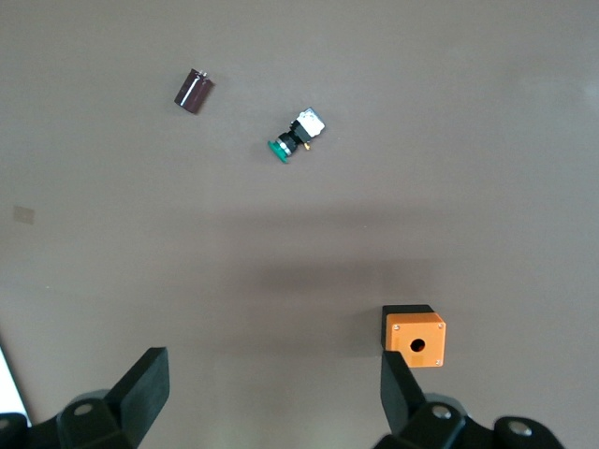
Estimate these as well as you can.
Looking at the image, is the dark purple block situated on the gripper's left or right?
left
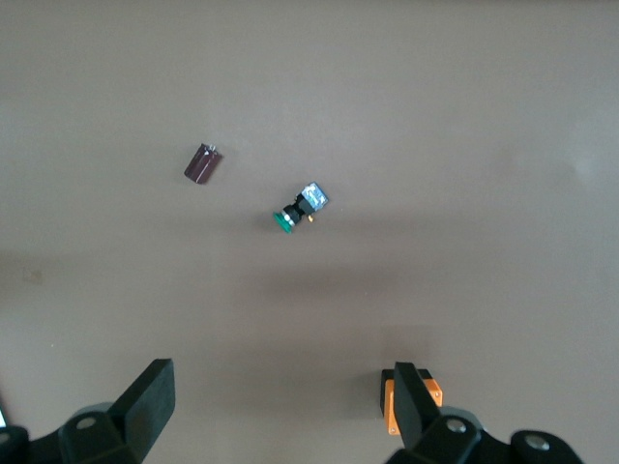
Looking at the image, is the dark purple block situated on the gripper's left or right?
left
